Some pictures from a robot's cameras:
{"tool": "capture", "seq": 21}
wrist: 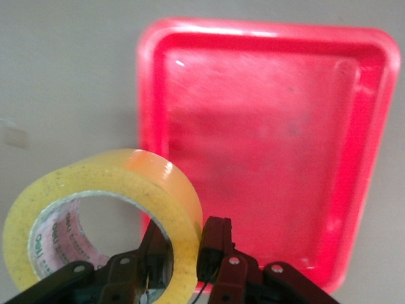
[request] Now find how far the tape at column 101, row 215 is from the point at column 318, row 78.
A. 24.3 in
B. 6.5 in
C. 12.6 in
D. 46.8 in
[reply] C. 12.6 in
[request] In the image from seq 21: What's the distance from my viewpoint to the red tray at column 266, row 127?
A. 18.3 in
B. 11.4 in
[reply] B. 11.4 in
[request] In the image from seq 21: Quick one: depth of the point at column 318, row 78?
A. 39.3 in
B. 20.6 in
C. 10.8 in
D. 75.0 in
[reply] C. 10.8 in
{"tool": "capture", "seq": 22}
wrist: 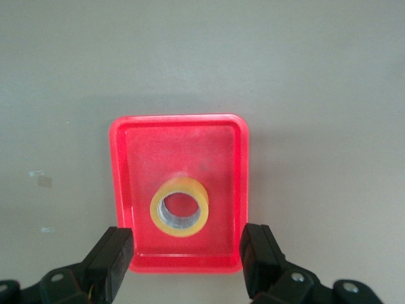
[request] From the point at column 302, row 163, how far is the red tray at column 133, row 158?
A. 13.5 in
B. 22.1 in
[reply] A. 13.5 in
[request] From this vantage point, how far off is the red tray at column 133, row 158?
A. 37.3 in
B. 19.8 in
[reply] B. 19.8 in
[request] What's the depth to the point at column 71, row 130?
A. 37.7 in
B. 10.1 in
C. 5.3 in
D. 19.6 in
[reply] D. 19.6 in
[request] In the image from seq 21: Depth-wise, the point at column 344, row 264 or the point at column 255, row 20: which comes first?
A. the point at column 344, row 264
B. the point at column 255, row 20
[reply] B. the point at column 255, row 20
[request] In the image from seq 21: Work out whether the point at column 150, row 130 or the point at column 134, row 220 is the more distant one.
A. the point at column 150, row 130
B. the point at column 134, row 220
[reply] B. the point at column 134, row 220
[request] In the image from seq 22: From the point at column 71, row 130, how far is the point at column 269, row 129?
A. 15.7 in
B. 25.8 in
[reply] A. 15.7 in
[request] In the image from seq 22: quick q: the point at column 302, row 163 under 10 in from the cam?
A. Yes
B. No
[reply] B. No
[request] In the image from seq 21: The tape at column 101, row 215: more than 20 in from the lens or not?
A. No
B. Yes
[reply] A. No
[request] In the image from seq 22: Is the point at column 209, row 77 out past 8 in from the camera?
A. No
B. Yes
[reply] B. Yes
